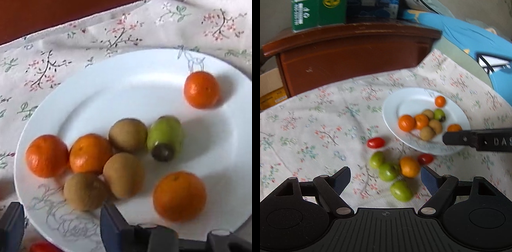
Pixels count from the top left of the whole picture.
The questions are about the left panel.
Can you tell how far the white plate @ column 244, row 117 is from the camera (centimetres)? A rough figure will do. Around 25 cm.
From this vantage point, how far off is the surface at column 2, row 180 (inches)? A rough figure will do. Around 11 in.
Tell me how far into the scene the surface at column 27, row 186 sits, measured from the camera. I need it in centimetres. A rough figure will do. Around 24 cm.
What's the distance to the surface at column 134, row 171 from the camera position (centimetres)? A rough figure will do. Around 22 cm.
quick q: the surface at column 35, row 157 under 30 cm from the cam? Yes.
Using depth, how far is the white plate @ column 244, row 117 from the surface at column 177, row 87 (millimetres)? Around 70 mm.
